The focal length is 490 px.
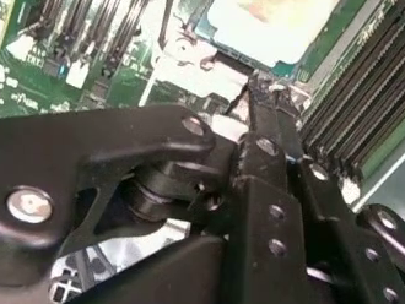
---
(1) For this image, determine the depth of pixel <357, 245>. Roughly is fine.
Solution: around 95 millimeters
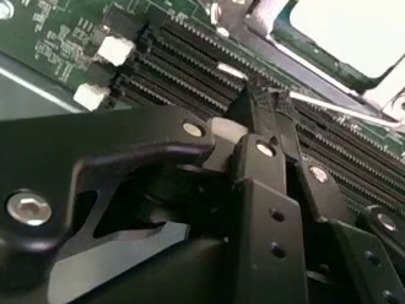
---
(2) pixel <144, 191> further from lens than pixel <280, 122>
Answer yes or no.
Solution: no
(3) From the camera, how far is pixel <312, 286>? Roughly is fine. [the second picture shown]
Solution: around 89 millimeters
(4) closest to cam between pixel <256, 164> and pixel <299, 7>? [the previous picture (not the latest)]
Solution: pixel <256, 164>
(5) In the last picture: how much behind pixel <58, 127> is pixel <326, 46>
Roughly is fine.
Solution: around 64 millimeters
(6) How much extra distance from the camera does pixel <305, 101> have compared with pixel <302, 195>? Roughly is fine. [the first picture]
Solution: around 100 millimeters
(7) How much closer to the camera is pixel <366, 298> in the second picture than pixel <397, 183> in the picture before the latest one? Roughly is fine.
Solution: 144 millimeters
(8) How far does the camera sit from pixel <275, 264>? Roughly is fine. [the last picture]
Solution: around 79 millimeters
